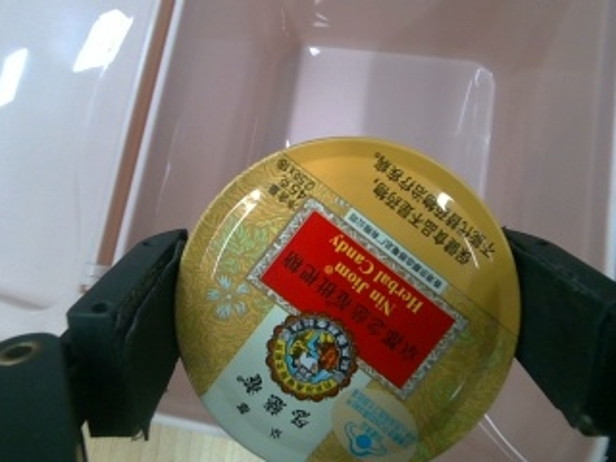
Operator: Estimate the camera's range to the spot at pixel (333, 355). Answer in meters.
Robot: ~0.074 meters
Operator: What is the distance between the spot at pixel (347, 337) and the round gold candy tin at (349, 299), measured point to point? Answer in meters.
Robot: ~0.007 meters
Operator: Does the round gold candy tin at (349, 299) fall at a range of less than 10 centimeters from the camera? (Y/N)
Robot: Y
